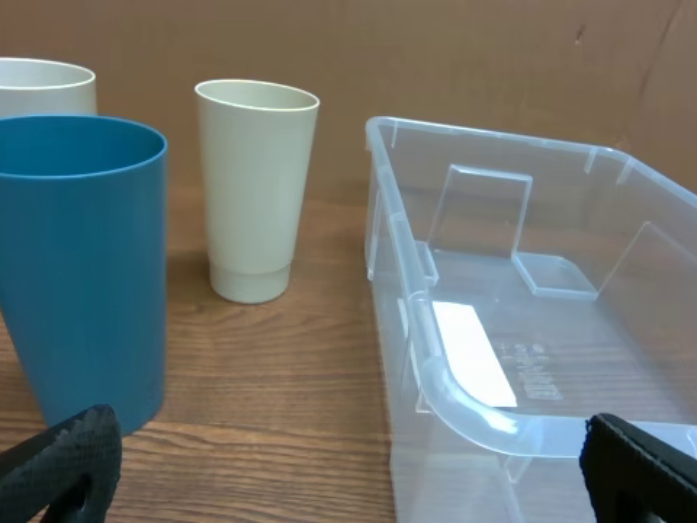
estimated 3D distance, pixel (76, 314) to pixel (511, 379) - 11.5 in
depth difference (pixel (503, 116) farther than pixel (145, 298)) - 12.9 in
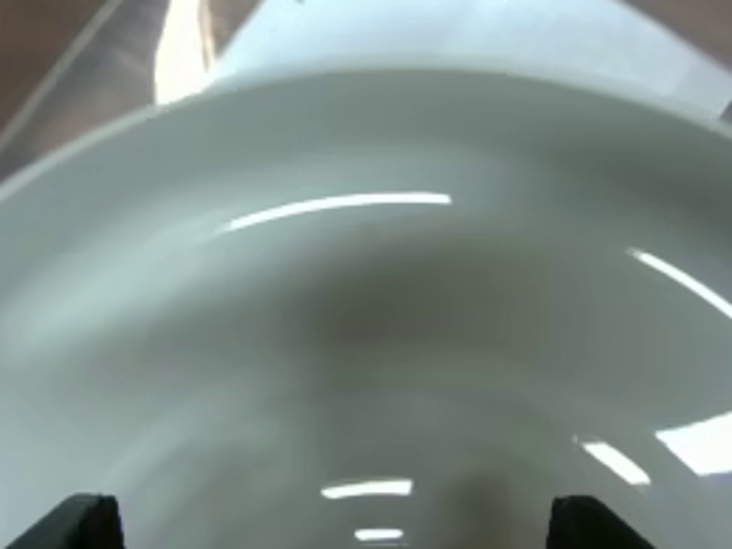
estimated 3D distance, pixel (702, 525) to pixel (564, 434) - 0.9 in
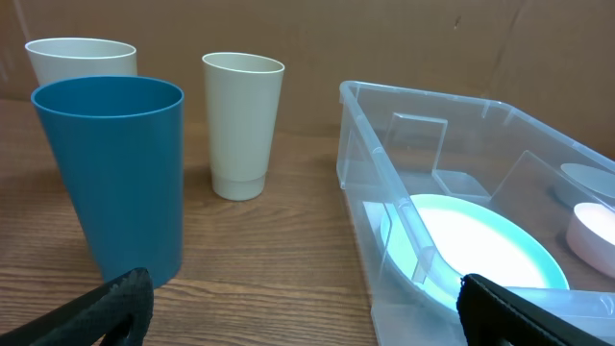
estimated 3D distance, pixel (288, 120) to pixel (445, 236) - 14.3 in
